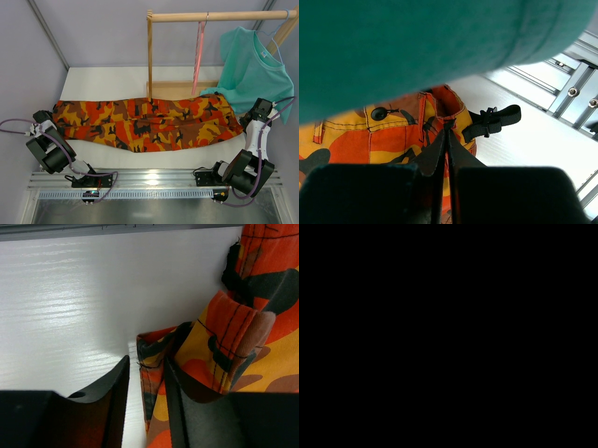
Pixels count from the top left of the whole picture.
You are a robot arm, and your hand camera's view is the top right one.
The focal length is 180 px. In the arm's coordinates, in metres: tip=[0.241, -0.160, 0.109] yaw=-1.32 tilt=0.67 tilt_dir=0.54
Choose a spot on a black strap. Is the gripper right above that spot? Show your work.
Black strap: pixel (495, 121)
Spot straight below the gripper: (451, 126)
Gap right in the image ≈ 0.039 m
Gap up in the image ≈ 0.003 m
Image right, in the arm's axes = (cos(yaw), sin(yaw)) = (cos(-1.32), sin(-1.32)) = (0.248, -0.969)
Image up, in the arm's axes = (-sin(yaw), cos(yaw)) = (0.969, 0.248)
Move = gap right × image right + gap up × image up = 0.039 × (0.248, -0.969) + 0.003 × (0.969, 0.248) = (0.013, -0.037) m
Goal = tip + move = (0.241, -0.160) + (0.013, -0.037) = (0.254, -0.197) m
Length of the move = √(0.013² + (-0.037)²) = 0.039 m
Lined up (within 0.02 m)? 0.039 ≥ 0.02, so no
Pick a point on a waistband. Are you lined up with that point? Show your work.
Waistband: pixel (448, 109)
Spot straight below the gripper: (451, 126)
Gap right in the image ≈ -0.009 m
Gap up in the image ≈ 0.009 m
Image right, in the arm's axes = (cos(yaw), sin(yaw)) = (cos(-1.32), sin(-1.32)) = (0.248, -0.969)
Image up, in the arm's axes = (-sin(yaw), cos(yaw)) = (0.969, 0.248)
Move = gap right × image right + gap up × image up = -0.009 × (0.248, -0.969) + 0.009 × (0.969, 0.248) = (0.006, 0.011) m
Goal = tip + move = (0.241, -0.160) + (0.006, 0.011) = (0.247, -0.149) m
Length of the move = √(0.006² + 0.011²) = 0.013 m
Lined up (within 0.02 m)? 0.013 < 0.02, so yes
